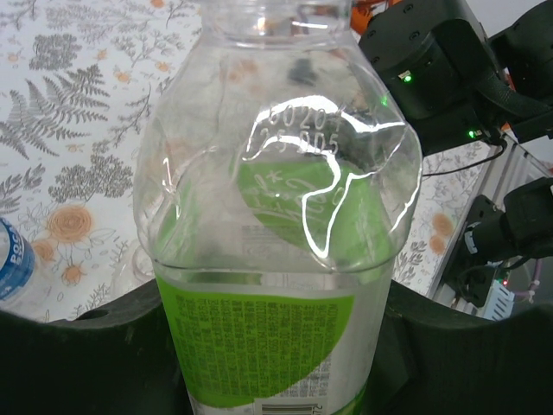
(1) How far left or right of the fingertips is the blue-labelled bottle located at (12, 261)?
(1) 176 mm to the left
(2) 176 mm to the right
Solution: 1
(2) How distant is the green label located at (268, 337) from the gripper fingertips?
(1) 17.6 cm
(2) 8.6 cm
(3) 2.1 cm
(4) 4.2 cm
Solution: 2
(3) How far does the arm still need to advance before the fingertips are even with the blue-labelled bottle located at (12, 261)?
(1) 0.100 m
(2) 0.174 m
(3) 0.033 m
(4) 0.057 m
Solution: 3
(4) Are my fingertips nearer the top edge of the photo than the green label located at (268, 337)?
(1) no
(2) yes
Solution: 2
